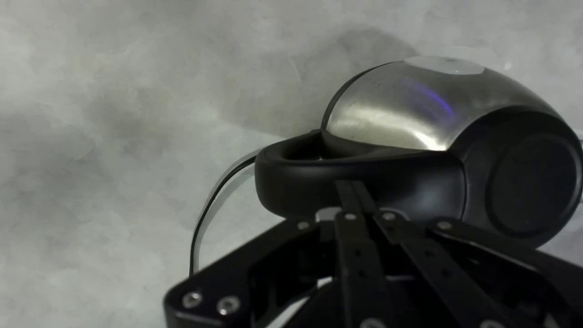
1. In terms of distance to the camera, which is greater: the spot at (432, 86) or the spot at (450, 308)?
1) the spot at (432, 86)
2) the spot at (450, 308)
1
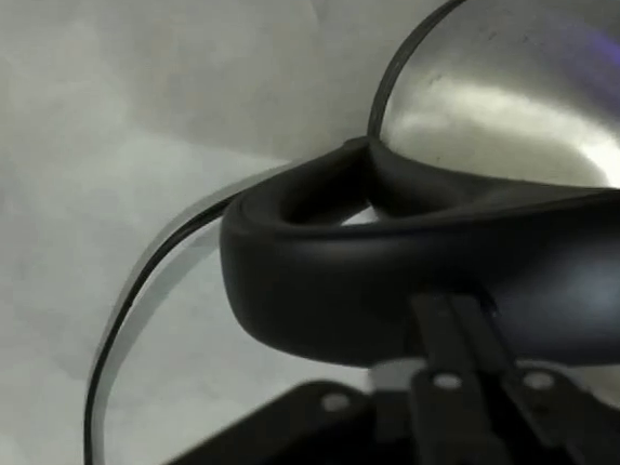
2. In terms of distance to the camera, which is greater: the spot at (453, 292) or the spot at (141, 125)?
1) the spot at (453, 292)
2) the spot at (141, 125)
2
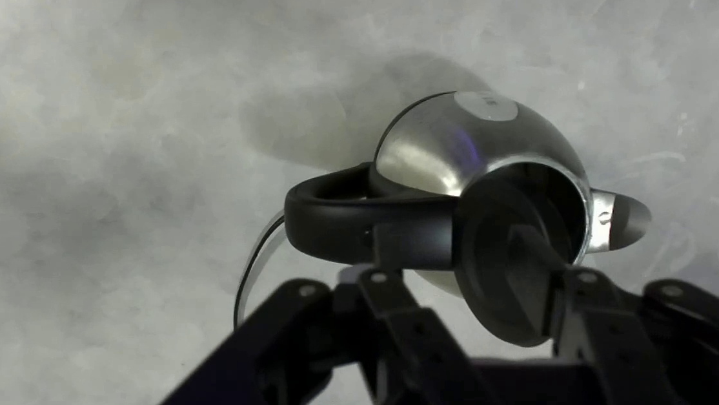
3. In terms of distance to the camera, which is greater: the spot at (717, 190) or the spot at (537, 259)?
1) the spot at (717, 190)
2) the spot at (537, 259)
1
